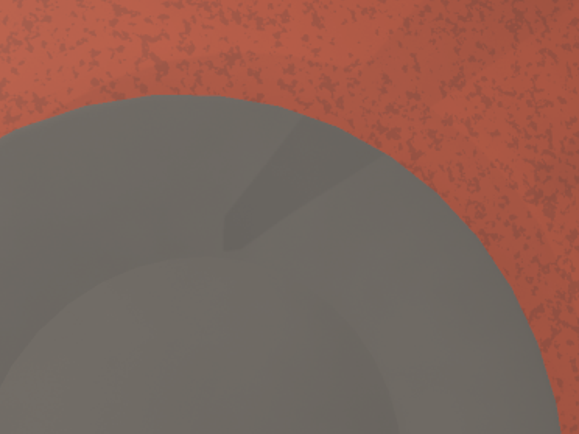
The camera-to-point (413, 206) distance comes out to 19.5 centimeters.
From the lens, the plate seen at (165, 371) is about 16.8 centimeters away.
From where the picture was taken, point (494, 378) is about 19.7 centimeters away.
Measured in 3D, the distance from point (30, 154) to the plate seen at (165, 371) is 8.9 centimeters.
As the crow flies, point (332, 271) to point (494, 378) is 7.4 centimeters.
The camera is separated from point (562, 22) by 26.3 centimeters.
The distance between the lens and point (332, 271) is 19.2 centimeters.
